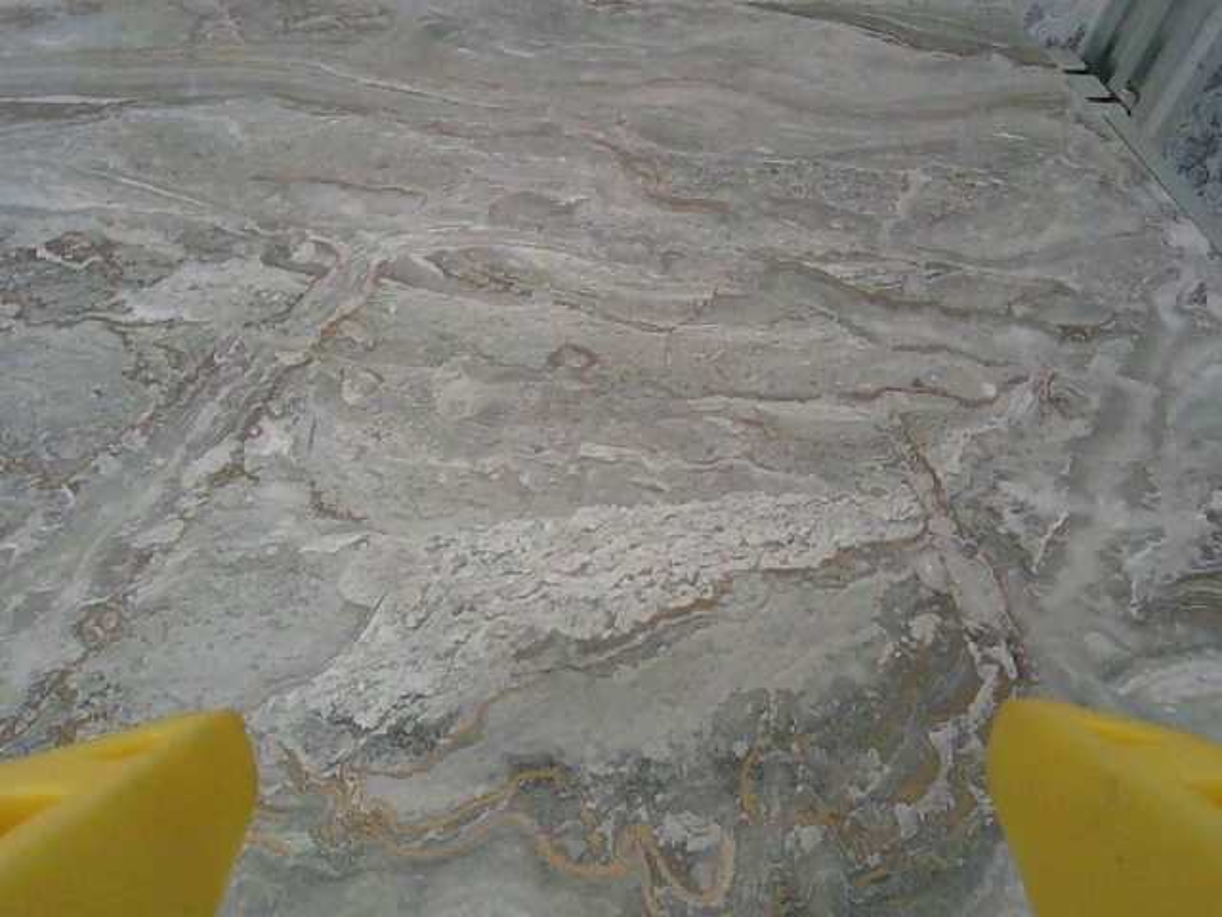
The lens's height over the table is 159 mm.
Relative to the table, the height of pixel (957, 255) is 0 mm.
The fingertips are 63 mm off the table.
